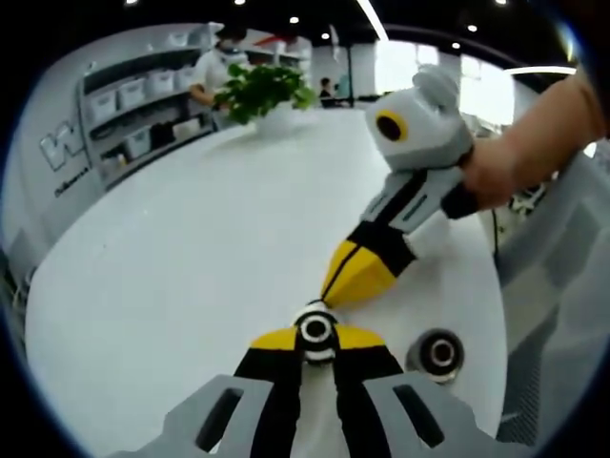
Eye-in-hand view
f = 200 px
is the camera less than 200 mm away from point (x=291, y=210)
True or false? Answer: False
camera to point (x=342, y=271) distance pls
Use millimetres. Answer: Approx. 134 mm
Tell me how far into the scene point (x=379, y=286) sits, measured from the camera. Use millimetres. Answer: Approx. 126 mm
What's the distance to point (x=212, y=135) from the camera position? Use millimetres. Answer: Approx. 962 mm
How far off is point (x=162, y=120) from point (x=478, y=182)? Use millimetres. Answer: Approx. 2810 mm
